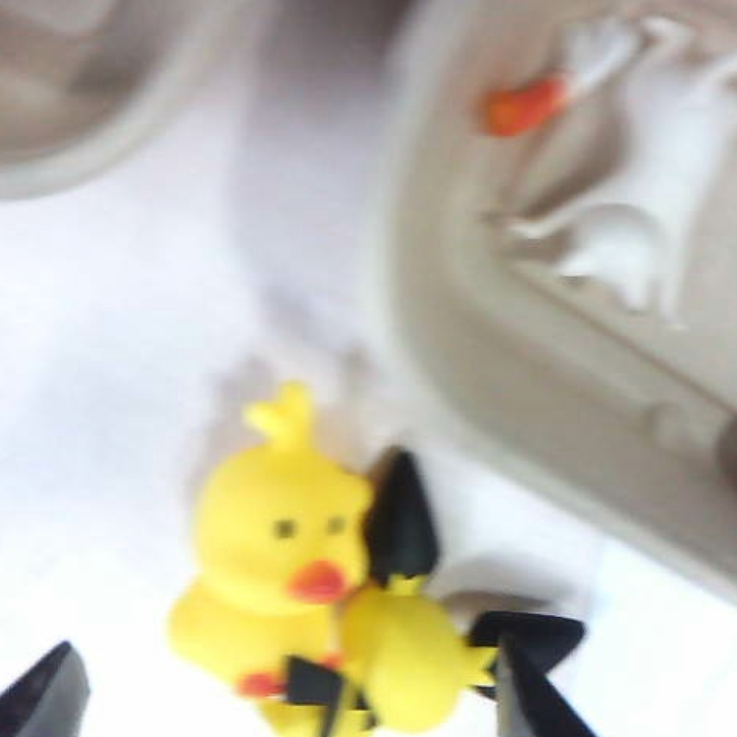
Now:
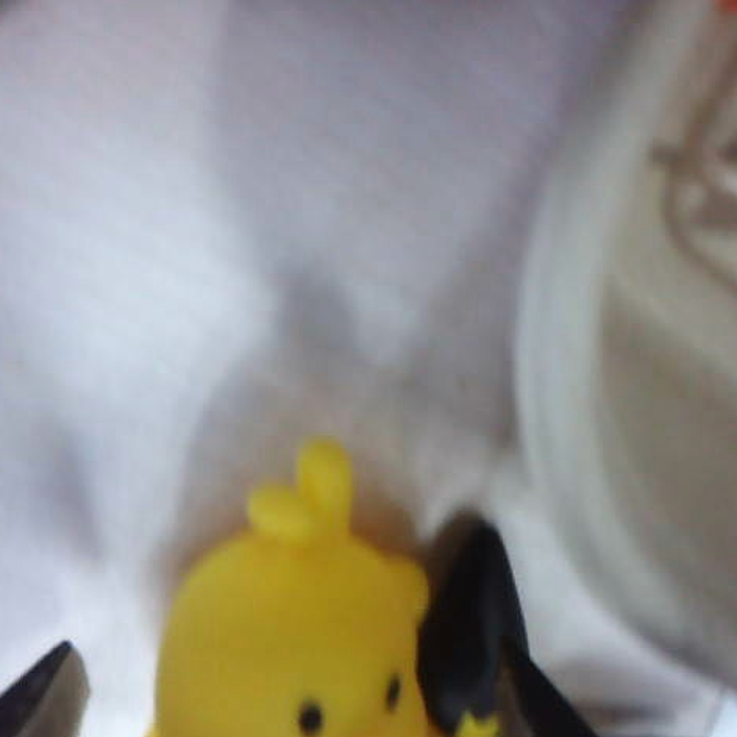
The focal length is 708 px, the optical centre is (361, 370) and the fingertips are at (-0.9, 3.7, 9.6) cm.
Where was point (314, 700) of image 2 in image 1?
[282, 519]
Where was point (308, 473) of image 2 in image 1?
[285, 400]
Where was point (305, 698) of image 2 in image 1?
[276, 518]
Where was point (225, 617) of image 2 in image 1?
[231, 480]
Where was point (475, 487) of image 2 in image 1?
[400, 430]
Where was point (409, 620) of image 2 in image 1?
[354, 502]
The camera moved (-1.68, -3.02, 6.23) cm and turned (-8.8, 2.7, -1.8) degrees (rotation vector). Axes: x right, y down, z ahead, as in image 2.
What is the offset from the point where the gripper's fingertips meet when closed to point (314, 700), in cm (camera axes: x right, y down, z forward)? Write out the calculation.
In image 1: (282, 519)
Lens distortion: small
With the camera's turn undone = (282, 519) rotated by (8.8, -2.7, 1.8) degrees = (247, 406)
Shift in y = 406 − 700 = -294 px
Pixels from centre = 406 − 370 = 36 px
Depth = (focal length × move down − pixels from centre × move ahead) ÷ shift = (708 × (-3.02) − 36 × 6.23) ÷ (-294) = (-2138.16 − 224.28) ÷ (-294) = -2362.44 ÷ (-294) = 8.0 cm
Right of the camera = (x − centre x) × depth ÷ focal length = (314 − 361) × 8.0 ÷ 708 = -0.5 cm
Down from the camera = (y − centre y) × depth ÷ focal length = (700 − 370) × 8.0 ÷ 708 = 3.7 cm
Offset = (right, down, depth) − fingertips = (-0.5, 3.7, 8.0) − (-0.9, 3.7, 9.6) = (0.4, 0.0, -1.6) cm
Between the fingers? yes
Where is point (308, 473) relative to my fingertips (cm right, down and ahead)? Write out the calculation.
In image 1: (285, 400)
Lens distortion: small
With the camera's turn undone = (285, 400) rotated by (8.8, -2.7, 1.8) degrees = (251, 288)
Shift in y = 288 − 473 = -185 px
Pixels from centre = 288 − 370 = -82 px
Depth = (focal length × move down − pixels from centre × move ahead) ÷ shift = (708 × (-3.02) − (-82) × 6.23) ÷ (-185) = (-2138.16 − (-510.86)) ÷ (-185) = -1627.3 ÷ (-185) = 8.8 cm
Right of the camera = (x − centre x) × depth ÷ focal length = (308 − 361) × 8.8 ÷ 708 = -0.7 cm
Down from the camera = (y − centre y) × depth ÷ focal length = (473 − 370) × 8.8 ÷ 708 = 1.3 cm
Offset = (right, down, depth) − fingertips = (-0.7, 1.3, 8.8) − (-0.9, 3.7, 9.6) = (0.2, -2.4, -0.8) cm
Between the fingers? no
